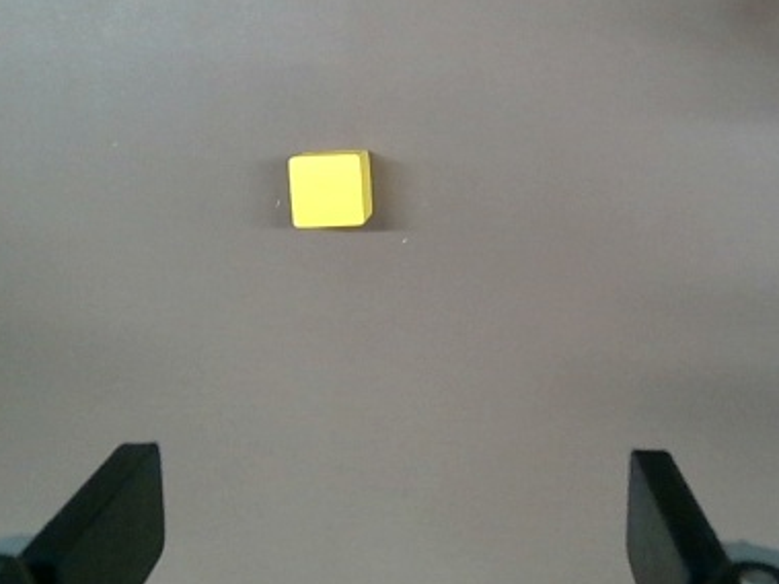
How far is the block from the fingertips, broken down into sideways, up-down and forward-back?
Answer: Left: 2.8 inches; up: 0.6 inches; forward: 15.1 inches
